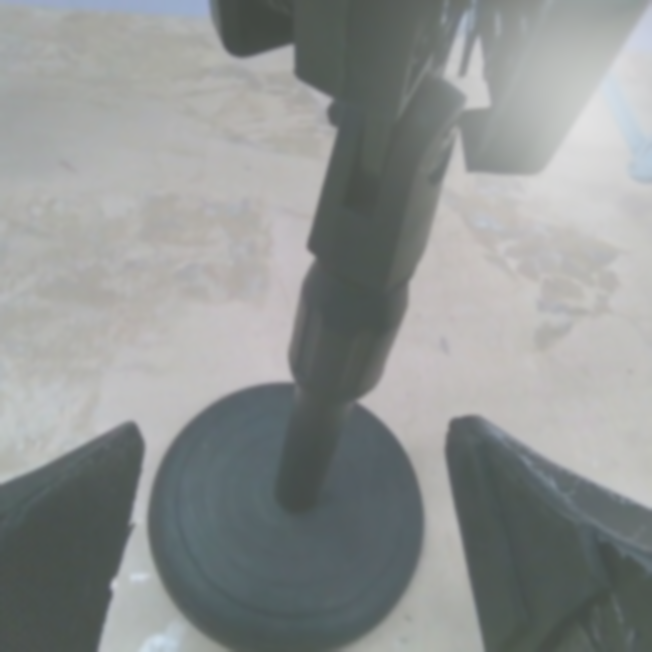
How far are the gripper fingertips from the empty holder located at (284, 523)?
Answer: 8.4 centimeters
